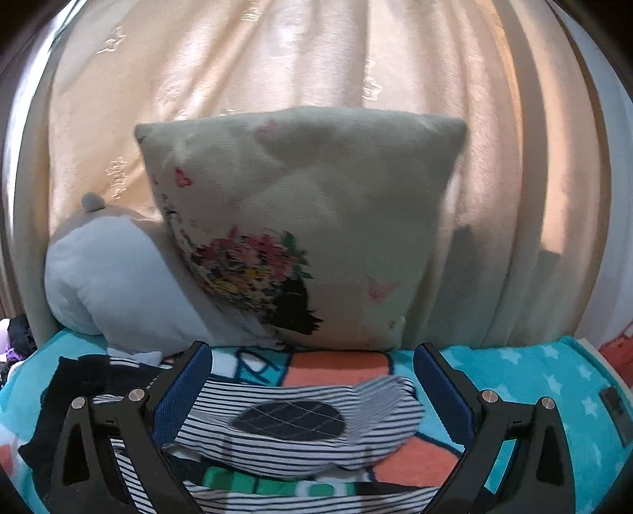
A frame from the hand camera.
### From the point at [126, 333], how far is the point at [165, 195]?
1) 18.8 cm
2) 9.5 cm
1

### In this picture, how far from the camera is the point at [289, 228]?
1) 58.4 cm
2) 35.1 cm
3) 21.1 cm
3

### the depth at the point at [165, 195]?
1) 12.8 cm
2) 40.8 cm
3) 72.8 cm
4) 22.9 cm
4

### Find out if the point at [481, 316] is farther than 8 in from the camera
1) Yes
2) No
1

